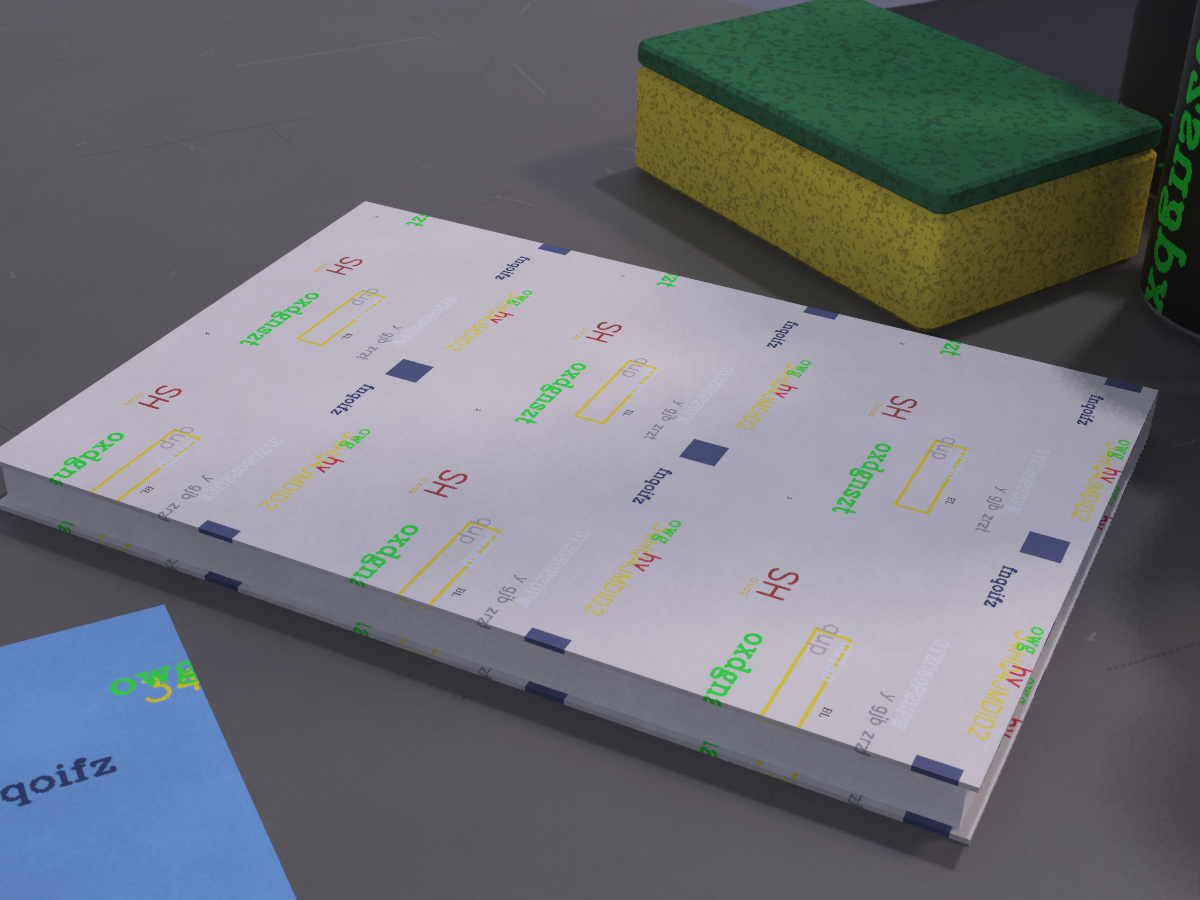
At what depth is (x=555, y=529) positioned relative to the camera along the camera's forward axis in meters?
0.300

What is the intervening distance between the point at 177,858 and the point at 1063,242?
0.841 ft

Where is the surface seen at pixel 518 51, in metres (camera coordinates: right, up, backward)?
(-0.025, 0.121, -0.531)

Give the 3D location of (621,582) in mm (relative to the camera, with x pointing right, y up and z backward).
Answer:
(4, -22, -288)

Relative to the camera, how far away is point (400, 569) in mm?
290

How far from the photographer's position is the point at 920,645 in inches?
10.84

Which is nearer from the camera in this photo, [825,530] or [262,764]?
[262,764]

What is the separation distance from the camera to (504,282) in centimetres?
37.8

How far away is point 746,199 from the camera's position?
0.421 meters

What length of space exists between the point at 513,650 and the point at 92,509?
86mm

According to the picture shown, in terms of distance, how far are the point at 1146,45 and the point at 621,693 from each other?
244mm

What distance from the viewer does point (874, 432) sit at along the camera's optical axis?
0.329 meters

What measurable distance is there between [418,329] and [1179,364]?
16.3 centimetres

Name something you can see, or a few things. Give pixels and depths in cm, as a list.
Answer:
- sponge (895,155): 38.0 cm

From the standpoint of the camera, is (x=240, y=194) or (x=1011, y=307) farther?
(x=240, y=194)

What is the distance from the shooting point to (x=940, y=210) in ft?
1.206

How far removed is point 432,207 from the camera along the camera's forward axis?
436 millimetres

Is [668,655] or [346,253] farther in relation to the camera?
[346,253]
